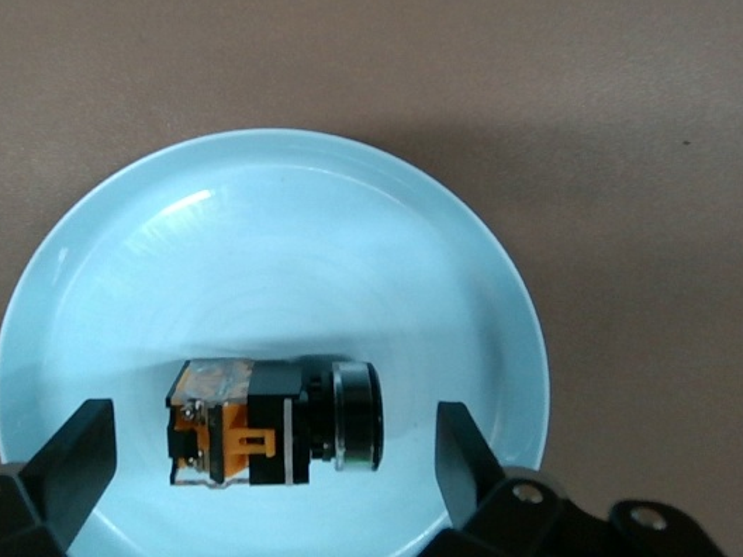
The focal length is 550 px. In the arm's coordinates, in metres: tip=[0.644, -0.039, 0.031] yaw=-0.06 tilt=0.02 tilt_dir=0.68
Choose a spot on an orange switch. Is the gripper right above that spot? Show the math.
Orange switch: at (273, 424)
Spot straight below the gripper: (275, 431)
Gap right in the picture ≈ 0.000 m
Gap up in the picture ≈ 0.002 m
Picture right, in the arm's axes = (cos(yaw), sin(yaw)) = (cos(-0.06), sin(-0.06)) = (0.998, -0.060)
Picture up, in the arm's axes = (-sin(yaw), cos(yaw)) = (0.060, 0.998)
Move = gap right × picture right + gap up × picture up = 0.000 × (0.998, -0.060) + 0.002 × (0.060, 0.998) = (0.000, 0.002) m
Goal = tip + move = (0.644, -0.039) + (0.000, 0.002) = (0.644, -0.037) m
Distance to move = √(0.000² + 0.002²) = 0.002 m
Lined up (within 0.02 m)? 0.002 < 0.02, so yes
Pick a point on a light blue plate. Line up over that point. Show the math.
Light blue plate: at (263, 221)
Spot straight below the gripper: (275, 431)
Gap right in the picture ≈ -0.004 m
Gap up in the picture ≈ 0.062 m
Picture right, in the arm's axes = (cos(yaw), sin(yaw)) = (cos(-0.06), sin(-0.06)) = (0.998, -0.060)
Picture up, in the arm's axes = (-sin(yaw), cos(yaw)) = (0.060, 0.998)
Move = gap right × picture right + gap up × picture up = -0.004 × (0.998, -0.060) + 0.062 × (0.060, 0.998) = (0.000, 0.062) m
Goal = tip + move = (0.644, -0.039) + (0.000, 0.062) = (0.644, 0.023) m
Distance to move = √(0.000² + 0.062²) = 0.062 m
Lined up before the move (within 0.02 m)? 0.062 ≥ 0.02, so no
